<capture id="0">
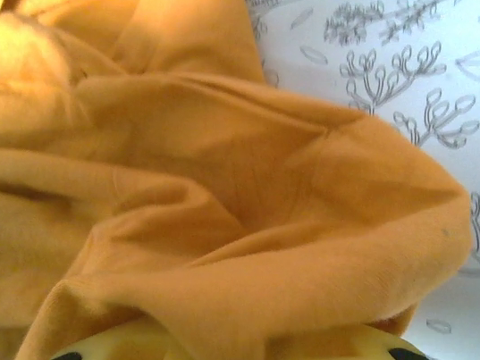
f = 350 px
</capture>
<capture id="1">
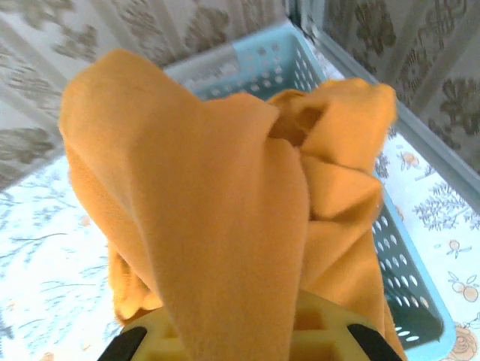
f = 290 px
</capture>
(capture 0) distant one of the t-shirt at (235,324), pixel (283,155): pixel (283,155)
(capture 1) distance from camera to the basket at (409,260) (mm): 203
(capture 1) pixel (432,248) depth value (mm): 271
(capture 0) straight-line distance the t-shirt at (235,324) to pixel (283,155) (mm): 67
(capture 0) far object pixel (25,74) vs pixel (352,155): pixel (25,74)
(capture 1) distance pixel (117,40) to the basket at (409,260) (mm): 363
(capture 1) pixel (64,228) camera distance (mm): 347
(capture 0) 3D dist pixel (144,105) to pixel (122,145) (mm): 24
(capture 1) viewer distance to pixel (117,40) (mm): 334
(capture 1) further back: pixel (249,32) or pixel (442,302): pixel (249,32)
